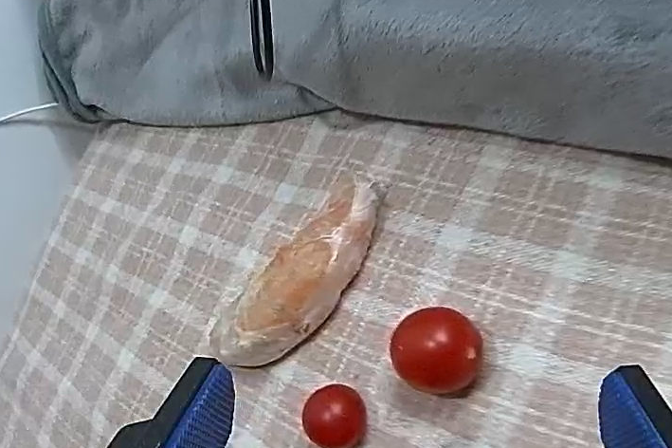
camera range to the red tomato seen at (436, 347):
0.19 metres
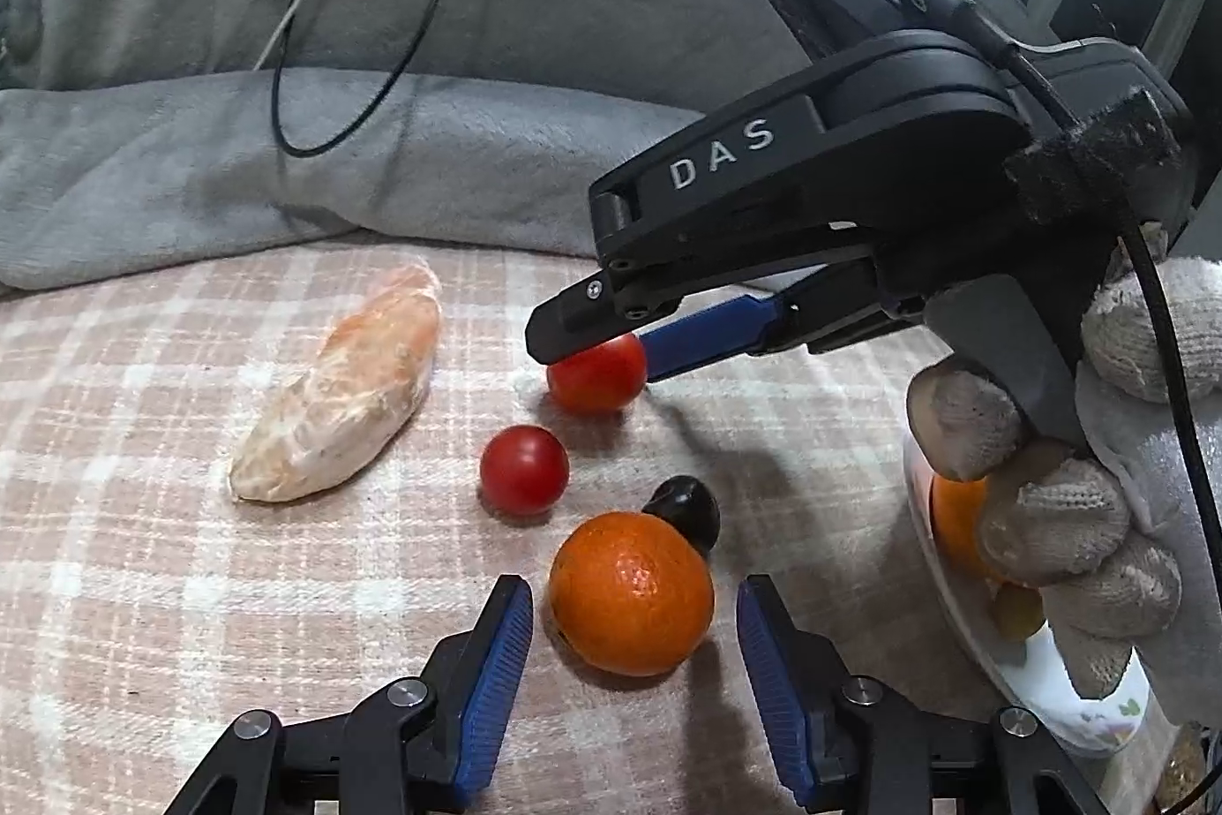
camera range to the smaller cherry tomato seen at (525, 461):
0.14 metres
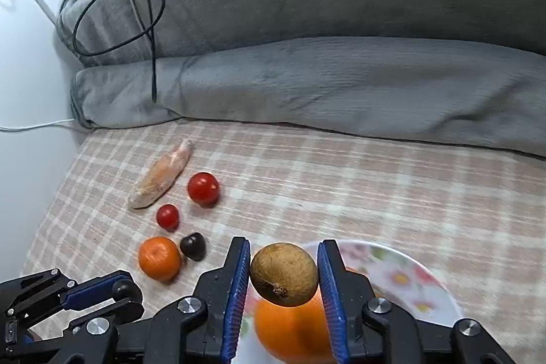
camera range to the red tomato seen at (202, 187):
0.28 metres
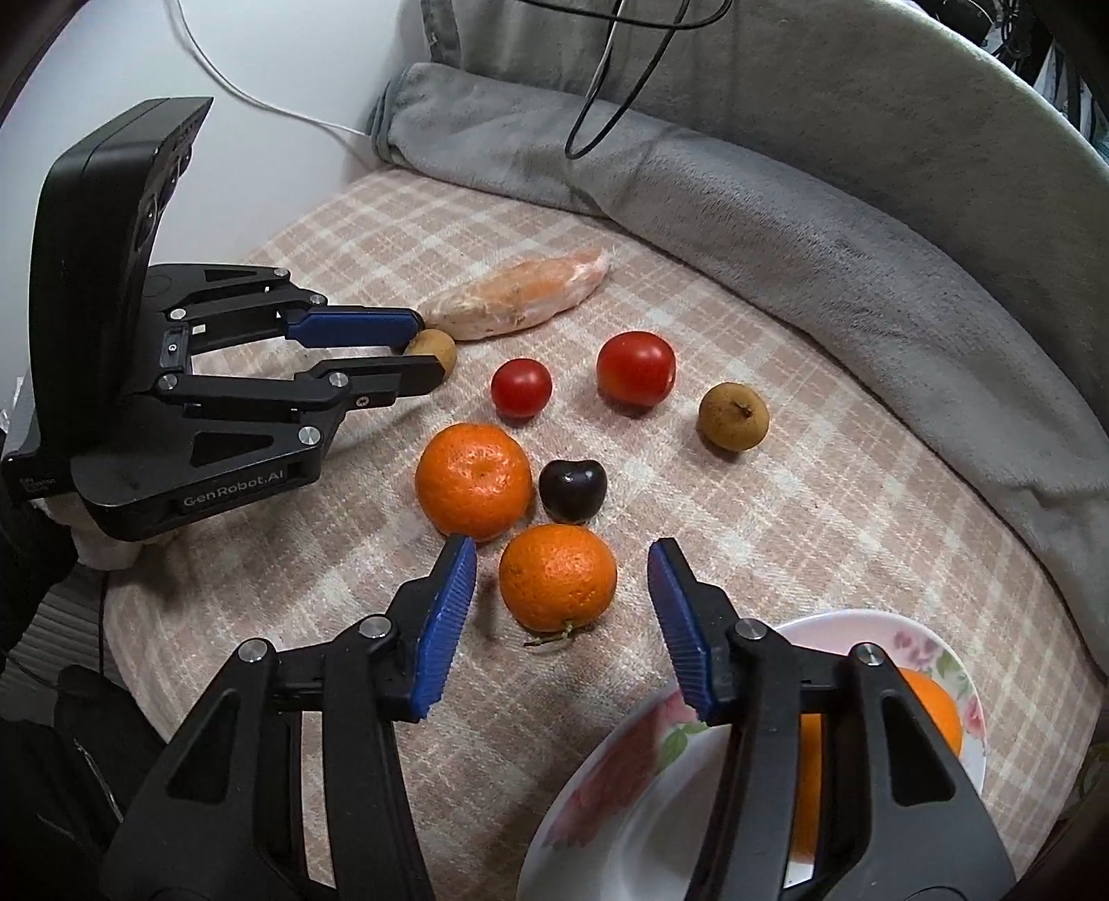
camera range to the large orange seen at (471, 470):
0.13 metres
